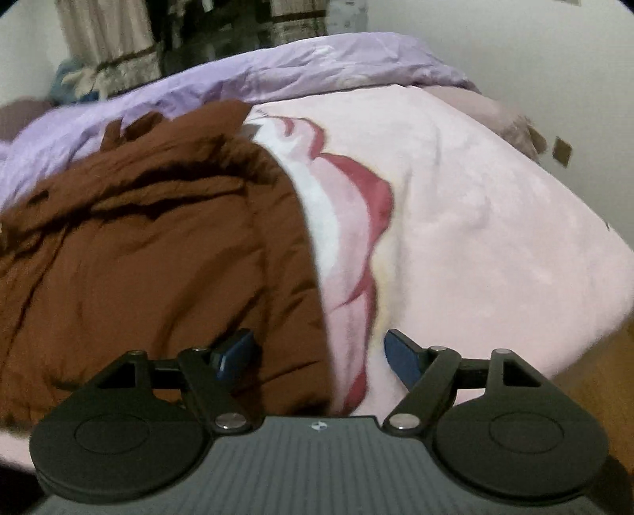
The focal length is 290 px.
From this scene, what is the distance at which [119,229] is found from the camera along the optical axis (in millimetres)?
226

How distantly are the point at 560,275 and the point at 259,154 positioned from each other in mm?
276

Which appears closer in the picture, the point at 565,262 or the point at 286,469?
the point at 286,469

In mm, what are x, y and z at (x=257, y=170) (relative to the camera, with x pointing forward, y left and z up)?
(256, 61, 90)

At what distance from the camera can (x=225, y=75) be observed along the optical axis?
1.781 ft

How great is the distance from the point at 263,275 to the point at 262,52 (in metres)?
0.83

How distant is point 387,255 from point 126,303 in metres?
0.17

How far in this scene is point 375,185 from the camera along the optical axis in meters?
0.24

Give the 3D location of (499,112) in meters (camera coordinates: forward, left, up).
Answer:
(0.485, -0.376, 0.333)

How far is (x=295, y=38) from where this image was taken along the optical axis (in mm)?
2020

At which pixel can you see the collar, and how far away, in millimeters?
(131,127), 421 millimeters

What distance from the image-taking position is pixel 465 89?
60.0cm

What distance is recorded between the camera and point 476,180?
25.8 centimetres

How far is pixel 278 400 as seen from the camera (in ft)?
0.41

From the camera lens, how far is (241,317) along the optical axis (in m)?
0.14

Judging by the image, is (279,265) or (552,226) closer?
(279,265)

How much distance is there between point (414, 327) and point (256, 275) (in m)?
0.09

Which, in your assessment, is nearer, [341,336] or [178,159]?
[341,336]
